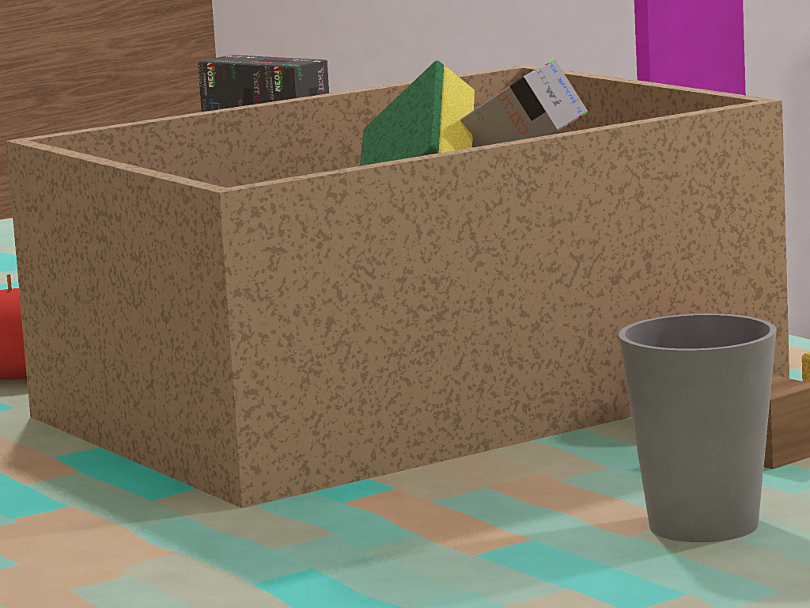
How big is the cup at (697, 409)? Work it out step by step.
True size ≈ 11.9 cm
Endpoints: (697, 313), (697, 541)
Apparent size = 541 - 313 = 228 px
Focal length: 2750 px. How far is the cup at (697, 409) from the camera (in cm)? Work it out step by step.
Distance from the camera = focal length * true size / apparent size = 2750 * 11.9 / 228 = 143.5 cm
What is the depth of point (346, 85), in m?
5.78
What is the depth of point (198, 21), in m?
5.93
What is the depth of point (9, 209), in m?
5.52
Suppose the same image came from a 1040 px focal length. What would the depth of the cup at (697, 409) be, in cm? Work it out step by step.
Distance from the camera = focal length * true size / apparent size = 1040 * 11.9 / 228 = 54.3 cm
